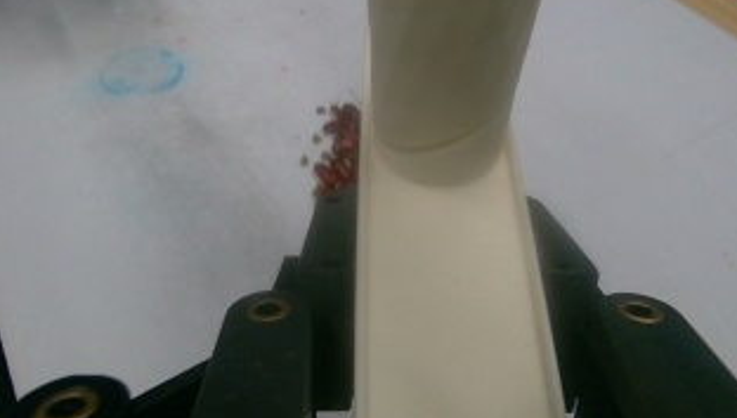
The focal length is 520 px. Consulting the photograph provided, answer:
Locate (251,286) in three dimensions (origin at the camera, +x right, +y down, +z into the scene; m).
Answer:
(-0.053, 0.036, 0.235)

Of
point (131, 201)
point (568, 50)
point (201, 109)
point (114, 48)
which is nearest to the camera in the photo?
point (131, 201)

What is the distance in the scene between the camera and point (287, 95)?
1.022 feet

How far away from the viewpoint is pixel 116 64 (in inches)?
12.56

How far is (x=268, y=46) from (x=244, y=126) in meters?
0.074

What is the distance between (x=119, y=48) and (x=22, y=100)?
6.4cm

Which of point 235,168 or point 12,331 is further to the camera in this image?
point 235,168

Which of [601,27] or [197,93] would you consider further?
[601,27]

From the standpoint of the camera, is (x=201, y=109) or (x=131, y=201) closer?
(x=131, y=201)

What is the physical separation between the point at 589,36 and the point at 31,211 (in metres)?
0.366

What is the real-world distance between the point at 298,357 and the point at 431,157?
0.044 meters

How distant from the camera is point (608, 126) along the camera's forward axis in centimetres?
31.3

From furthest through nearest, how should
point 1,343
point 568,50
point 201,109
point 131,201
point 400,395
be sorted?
point 568,50
point 201,109
point 131,201
point 1,343
point 400,395

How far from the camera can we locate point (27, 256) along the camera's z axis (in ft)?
0.784

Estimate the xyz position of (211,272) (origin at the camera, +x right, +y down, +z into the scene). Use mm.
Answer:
(-72, 29, 238)

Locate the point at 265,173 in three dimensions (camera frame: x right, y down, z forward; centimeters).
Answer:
(-5.4, -1.9, 27.4)

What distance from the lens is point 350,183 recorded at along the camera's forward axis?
27.2cm

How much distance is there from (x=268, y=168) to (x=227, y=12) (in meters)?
0.146

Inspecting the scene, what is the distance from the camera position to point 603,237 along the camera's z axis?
0.263 m

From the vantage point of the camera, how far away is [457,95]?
0.265 feet

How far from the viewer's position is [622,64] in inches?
13.78

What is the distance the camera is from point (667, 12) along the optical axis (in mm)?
393

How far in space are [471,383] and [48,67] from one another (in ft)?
1.111
